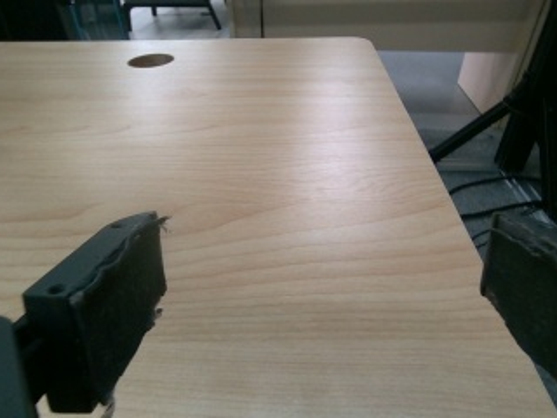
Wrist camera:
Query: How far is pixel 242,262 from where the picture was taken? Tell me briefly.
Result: I'd estimate 0.18 m.
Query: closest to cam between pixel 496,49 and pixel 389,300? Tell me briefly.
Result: Going with pixel 389,300.
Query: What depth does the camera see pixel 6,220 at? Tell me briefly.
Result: It's roughly 0.21 m from the lens.
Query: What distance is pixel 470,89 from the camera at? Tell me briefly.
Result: It's 1.98 m away.
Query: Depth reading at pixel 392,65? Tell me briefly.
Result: About 2.42 m.
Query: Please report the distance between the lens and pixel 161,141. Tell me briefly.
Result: Approximately 0.27 m.
